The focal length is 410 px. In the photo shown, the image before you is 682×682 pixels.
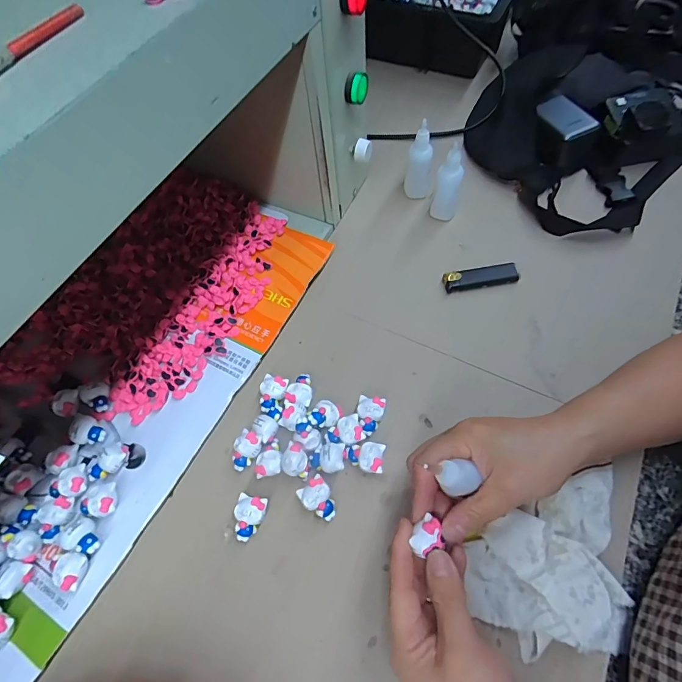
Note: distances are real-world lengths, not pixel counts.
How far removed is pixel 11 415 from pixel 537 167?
0.670 m

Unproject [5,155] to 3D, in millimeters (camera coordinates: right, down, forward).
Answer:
(-138, -76, 170)

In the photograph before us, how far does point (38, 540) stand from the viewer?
32.8 cm

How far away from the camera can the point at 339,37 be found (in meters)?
0.358

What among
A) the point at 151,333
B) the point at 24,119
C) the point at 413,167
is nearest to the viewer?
the point at 24,119

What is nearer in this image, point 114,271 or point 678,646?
point 678,646

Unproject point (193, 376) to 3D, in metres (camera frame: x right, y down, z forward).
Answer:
(-0.147, 0.035, 0.410)

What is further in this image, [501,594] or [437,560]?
[501,594]

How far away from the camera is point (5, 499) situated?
0.344 meters

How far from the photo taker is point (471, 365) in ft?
1.363

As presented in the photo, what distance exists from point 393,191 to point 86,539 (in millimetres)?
491

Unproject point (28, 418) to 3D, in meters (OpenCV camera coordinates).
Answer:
(-0.306, 0.076, 0.404)

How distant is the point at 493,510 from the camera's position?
0.269 meters

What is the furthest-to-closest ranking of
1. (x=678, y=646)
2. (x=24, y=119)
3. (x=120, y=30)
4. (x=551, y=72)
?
1. (x=551, y=72)
2. (x=678, y=646)
3. (x=120, y=30)
4. (x=24, y=119)

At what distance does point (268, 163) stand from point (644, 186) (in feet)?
1.592

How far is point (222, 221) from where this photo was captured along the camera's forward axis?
0.492 m

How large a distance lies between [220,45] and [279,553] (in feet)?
1.268

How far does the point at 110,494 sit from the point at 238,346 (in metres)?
0.170

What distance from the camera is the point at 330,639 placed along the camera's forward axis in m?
0.312

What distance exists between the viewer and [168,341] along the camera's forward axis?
42.6cm

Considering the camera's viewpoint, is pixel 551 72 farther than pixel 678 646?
Yes

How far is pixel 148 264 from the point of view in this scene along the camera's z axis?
1.558ft

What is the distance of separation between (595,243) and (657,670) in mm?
426
